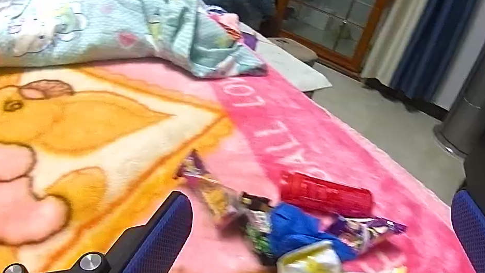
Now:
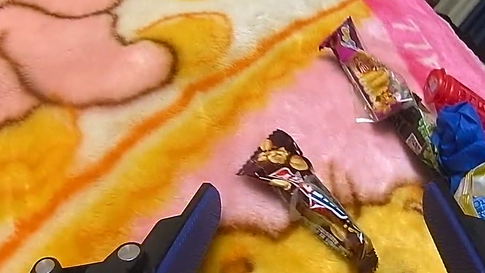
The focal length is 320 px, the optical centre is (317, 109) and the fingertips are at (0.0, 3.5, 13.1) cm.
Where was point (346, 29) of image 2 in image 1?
[190, 161]
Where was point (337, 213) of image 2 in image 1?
out of view
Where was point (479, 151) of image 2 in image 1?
[294, 242]
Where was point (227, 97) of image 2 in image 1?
[105, 230]
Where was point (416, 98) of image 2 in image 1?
[260, 202]
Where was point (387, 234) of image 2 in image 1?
out of view
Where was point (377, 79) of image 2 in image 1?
[217, 196]
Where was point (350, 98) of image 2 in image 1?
[201, 215]
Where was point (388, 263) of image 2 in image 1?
out of view
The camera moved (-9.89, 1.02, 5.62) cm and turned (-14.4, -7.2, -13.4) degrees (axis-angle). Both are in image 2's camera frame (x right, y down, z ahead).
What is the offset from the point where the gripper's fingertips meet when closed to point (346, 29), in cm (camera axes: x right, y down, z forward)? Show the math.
In image 1: (190, 161)
Lens distortion: too large to triangulate
Estimated depth: about 22.1 cm
Right of the camera = (x - centre x) * depth / focal length = (346 - 317) * 22.1 / 320 = 2.0 cm
Down from the camera = (y - centre y) * depth / focal length = (29 - 109) * 22.1 / 320 = -5.5 cm
Offset = (right, down, depth) - fingertips = (2.0, -5.5, 22.1) - (0.0, 3.5, 13.1) = (2.0, -9.0, 9.0) cm
Between the fingers? no
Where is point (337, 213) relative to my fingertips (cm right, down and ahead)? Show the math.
In image 1: out of view, so can't triangulate
Estimated depth: about 13.5 cm
Right of the camera = (x - centre x) * depth / focal length = (337 - 317) * 13.5 / 320 = 0.8 cm
Down from the camera = (y - centre y) * depth / focal length = (213 - 109) * 13.5 / 320 = 4.4 cm
Offset = (right, down, depth) - fingertips = (0.8, 4.4, 13.5) - (0.0, 3.5, 13.1) = (0.8, 0.9, 0.4) cm
Between the fingers? maybe
